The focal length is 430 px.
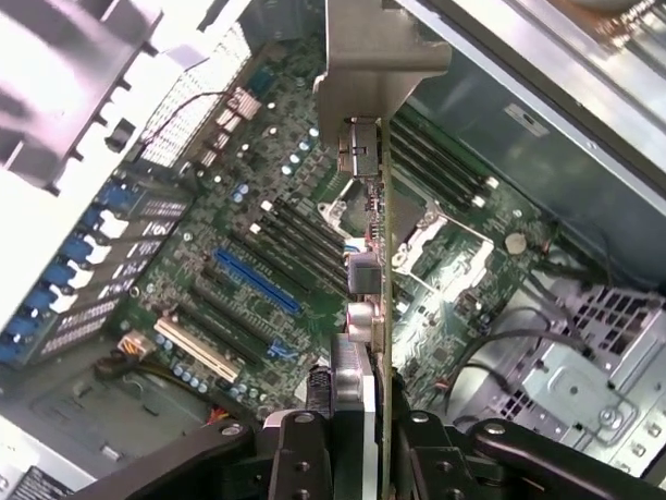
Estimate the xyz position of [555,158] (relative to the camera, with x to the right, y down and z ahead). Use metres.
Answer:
(0.147, -0.060, 0.281)

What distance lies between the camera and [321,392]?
0.128 m

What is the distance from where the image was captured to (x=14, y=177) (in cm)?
39.5

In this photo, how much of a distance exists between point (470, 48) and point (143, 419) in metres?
0.337

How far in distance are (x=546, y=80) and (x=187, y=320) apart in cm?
33.2

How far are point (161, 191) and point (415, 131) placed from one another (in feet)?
0.716

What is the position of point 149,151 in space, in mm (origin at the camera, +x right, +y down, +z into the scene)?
(-125, -67, 292)

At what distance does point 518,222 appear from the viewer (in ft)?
1.278

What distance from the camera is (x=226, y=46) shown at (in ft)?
0.946

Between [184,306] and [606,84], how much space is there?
0.447 metres

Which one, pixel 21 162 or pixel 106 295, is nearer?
pixel 106 295

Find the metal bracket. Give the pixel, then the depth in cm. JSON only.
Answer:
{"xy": [369, 53], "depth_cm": 9.0}

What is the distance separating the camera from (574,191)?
310mm

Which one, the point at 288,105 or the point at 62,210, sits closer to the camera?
the point at 62,210

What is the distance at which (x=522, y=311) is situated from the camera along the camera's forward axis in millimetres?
399

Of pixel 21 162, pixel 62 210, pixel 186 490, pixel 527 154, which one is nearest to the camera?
pixel 186 490

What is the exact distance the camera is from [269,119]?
38.1 cm

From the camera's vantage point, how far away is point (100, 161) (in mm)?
234
